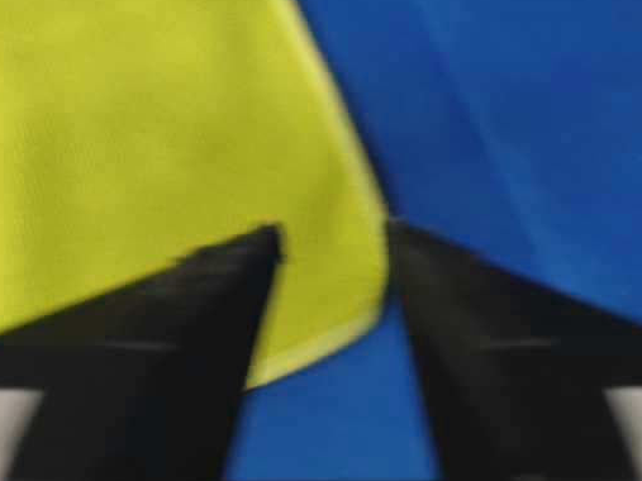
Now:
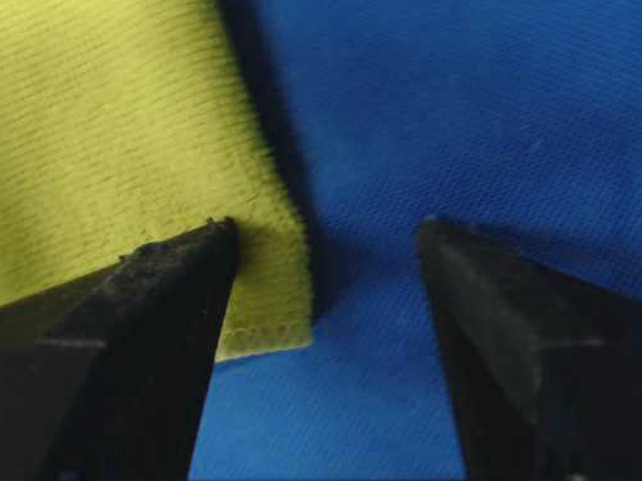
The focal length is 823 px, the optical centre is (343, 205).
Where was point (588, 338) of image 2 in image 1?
on the gripper
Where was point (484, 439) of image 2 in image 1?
on the gripper
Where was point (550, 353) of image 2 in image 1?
on the gripper
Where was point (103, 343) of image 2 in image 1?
on the gripper
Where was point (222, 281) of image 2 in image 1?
on the gripper
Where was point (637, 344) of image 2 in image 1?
on the gripper
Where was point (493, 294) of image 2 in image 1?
on the gripper
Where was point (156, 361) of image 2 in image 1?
on the gripper
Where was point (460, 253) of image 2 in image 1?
on the gripper
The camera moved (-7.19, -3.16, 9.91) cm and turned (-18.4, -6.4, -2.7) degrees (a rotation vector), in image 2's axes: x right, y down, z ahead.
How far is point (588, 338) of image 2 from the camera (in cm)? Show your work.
In image 1: it moves with the camera, so can't triangulate
Depth by eye: about 9.1 cm
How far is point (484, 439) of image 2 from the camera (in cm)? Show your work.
In image 1: it moves with the camera, so can't triangulate
Depth by eye: about 12.1 cm
